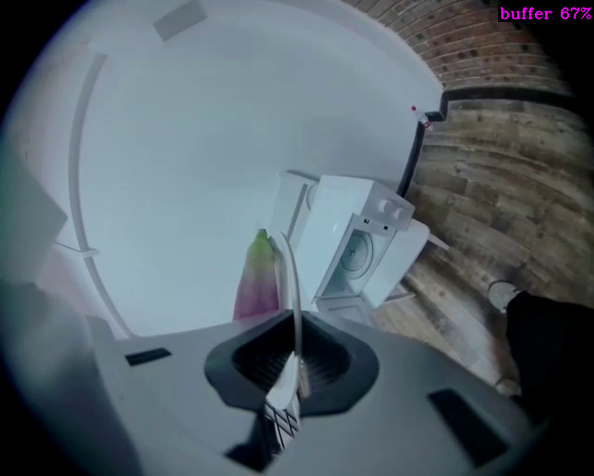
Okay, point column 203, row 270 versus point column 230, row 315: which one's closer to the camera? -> Point column 203, row 270.
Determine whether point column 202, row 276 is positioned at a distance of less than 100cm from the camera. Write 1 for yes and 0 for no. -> 1
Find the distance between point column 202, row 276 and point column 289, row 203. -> About 63.1cm.
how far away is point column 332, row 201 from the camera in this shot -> About 47.0cm.
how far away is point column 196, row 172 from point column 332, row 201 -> About 56.7cm.
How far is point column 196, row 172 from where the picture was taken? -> About 48.5cm.
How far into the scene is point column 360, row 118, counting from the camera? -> About 54.4cm.
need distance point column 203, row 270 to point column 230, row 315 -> About 43.4cm.
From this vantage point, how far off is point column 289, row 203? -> About 64.5cm.
